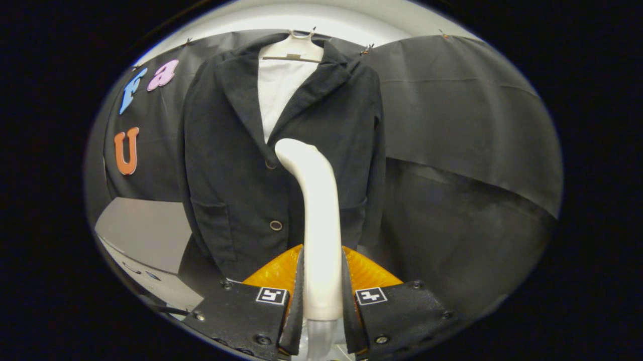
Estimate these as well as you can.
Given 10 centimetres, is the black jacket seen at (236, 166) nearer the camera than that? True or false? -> false
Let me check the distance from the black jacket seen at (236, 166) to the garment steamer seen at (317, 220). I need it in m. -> Measured point to point, the black jacket seen at (236, 166) and the garment steamer seen at (317, 220) are 0.182 metres apart.
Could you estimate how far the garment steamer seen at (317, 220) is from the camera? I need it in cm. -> The garment steamer seen at (317, 220) has a depth from the camera of 11.9 centimetres.
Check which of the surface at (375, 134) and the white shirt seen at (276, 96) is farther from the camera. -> Between the surface at (375, 134) and the white shirt seen at (276, 96), the greater distance from the camera belongs to the surface at (375, 134).
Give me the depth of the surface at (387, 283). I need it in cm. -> In camera coordinates, the surface at (387, 283) has a depth of 7.6 centimetres.
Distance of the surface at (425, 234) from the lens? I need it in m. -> The estimated depth of the surface at (425, 234) from the camera is 0.481 metres.
